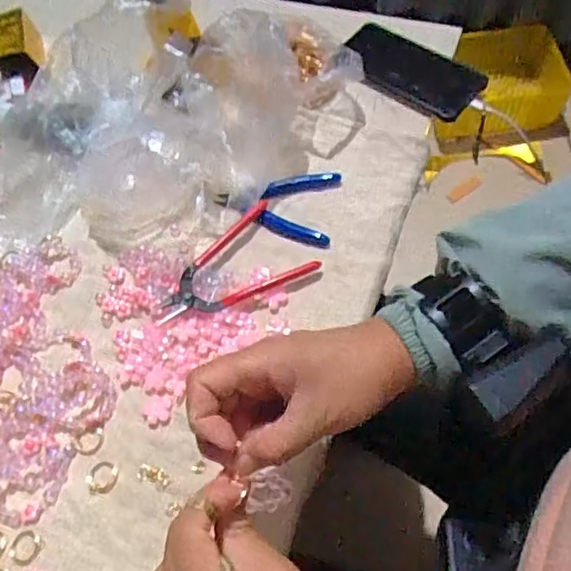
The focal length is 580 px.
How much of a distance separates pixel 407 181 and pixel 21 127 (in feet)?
1.274

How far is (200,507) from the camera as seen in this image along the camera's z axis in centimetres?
30.4

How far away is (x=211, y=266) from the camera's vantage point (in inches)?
20.55

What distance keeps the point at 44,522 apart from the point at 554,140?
3.777 ft

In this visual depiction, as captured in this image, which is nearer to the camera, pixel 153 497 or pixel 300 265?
pixel 153 497

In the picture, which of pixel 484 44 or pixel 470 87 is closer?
pixel 470 87

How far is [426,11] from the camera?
145.9 cm

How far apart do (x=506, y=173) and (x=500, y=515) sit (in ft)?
2.665

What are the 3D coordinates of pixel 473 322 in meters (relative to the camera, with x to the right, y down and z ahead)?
(0.112, 0.022, 0.343)

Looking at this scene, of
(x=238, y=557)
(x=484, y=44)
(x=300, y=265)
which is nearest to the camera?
(x=238, y=557)

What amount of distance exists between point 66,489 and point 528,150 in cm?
108.3

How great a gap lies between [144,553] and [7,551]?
105 millimetres

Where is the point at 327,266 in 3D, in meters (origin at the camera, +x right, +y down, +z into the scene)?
(0.038, -0.017, 0.522)

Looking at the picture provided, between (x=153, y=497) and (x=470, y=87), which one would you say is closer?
(x=153, y=497)

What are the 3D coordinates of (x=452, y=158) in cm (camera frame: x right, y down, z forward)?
(35.2, -26.8, 120.2)

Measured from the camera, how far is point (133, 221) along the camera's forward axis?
0.555 meters

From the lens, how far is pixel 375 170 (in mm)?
571

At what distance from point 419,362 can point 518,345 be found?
0.060m

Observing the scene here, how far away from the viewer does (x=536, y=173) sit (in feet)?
3.900

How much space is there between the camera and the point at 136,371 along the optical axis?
0.489 m

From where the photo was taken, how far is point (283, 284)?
0.515 m

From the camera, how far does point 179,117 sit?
20.86 inches

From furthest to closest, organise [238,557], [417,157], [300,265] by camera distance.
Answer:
[417,157], [300,265], [238,557]
